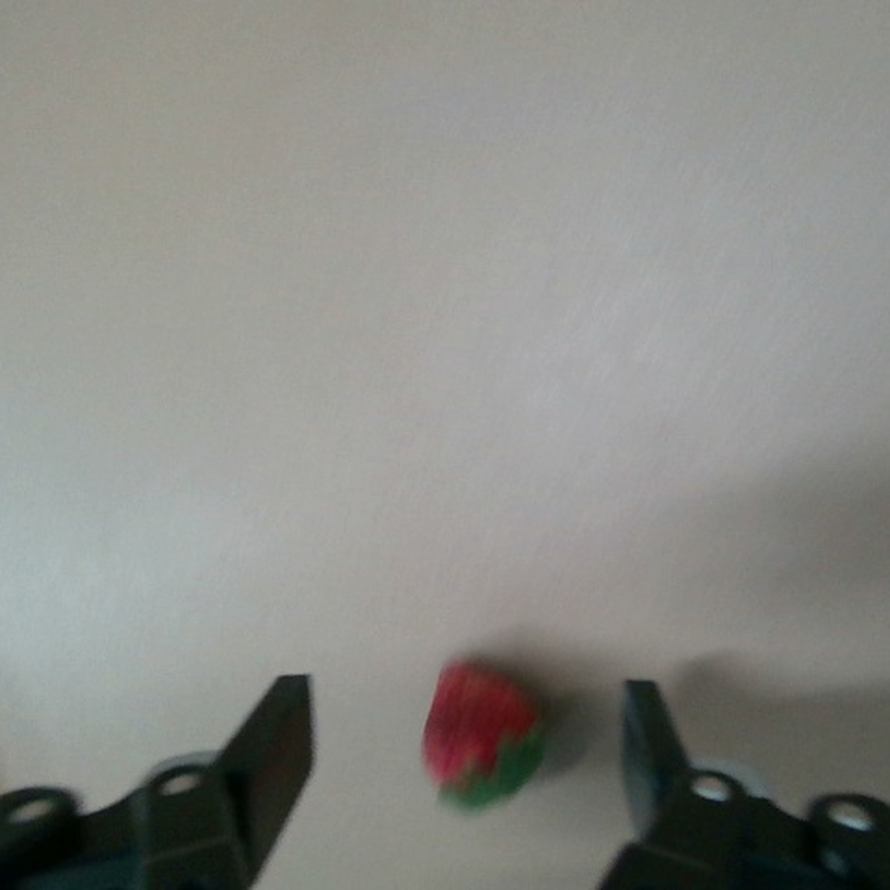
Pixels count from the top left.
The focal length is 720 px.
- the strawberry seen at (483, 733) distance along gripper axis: 0.7 inches
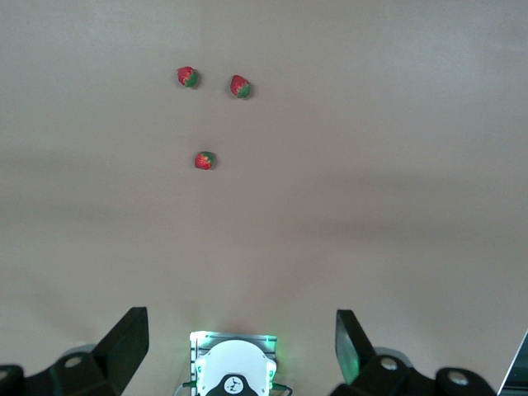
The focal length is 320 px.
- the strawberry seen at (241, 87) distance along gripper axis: 15.4 inches
